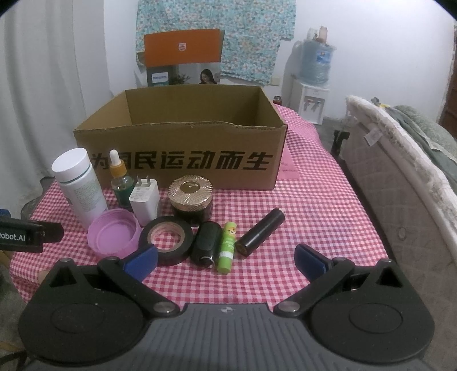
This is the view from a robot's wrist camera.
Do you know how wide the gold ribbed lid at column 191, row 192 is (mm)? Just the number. 53
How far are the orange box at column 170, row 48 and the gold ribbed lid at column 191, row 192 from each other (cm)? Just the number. 109.1
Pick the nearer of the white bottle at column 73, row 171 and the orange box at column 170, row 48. white bottle
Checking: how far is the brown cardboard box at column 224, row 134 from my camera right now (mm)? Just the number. 258
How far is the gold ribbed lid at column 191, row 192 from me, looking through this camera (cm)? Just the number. 25.3
